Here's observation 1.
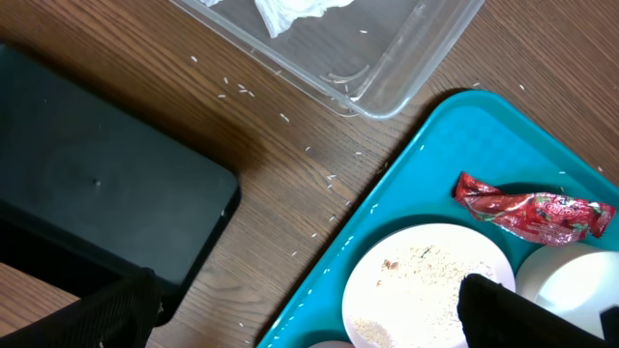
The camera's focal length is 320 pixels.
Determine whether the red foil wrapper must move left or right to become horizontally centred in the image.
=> left
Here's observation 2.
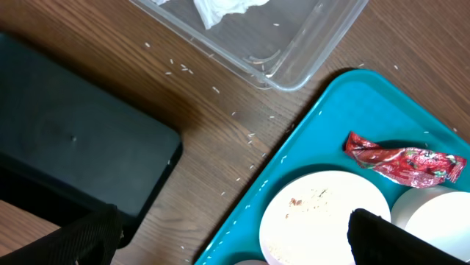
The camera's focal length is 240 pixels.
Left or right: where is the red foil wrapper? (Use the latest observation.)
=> right
